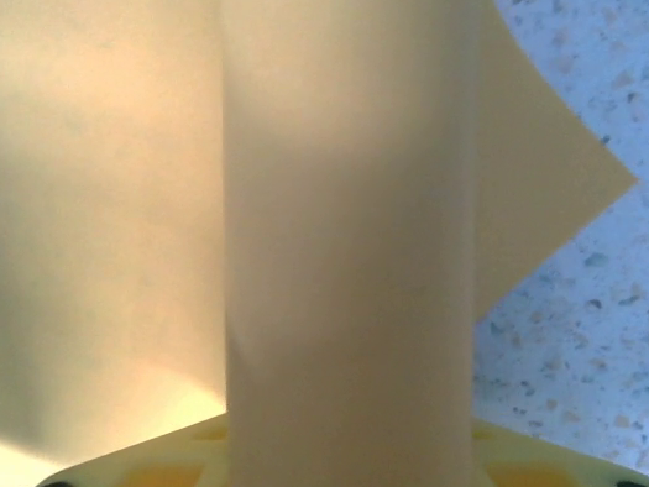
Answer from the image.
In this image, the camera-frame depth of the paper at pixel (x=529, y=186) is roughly 8.4 centimetres.
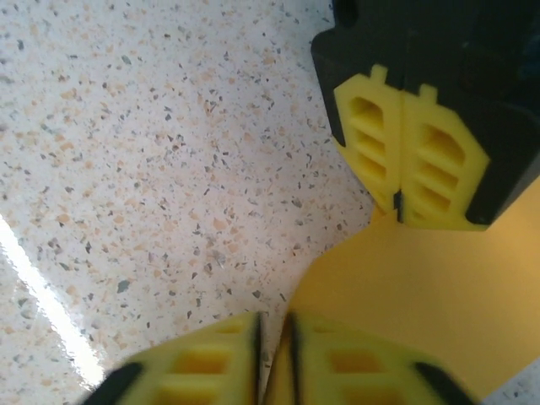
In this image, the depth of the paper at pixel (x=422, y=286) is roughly 13.3 centimetres.
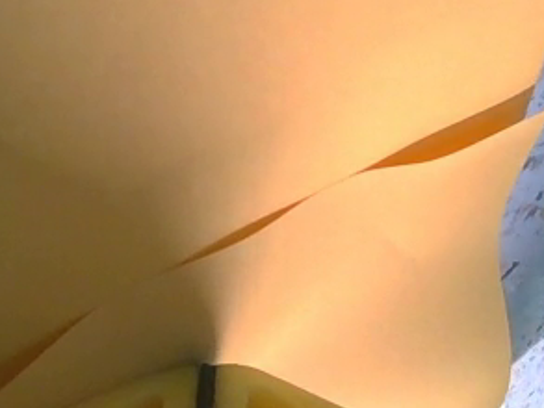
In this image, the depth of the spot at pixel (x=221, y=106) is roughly 7.1 centimetres.
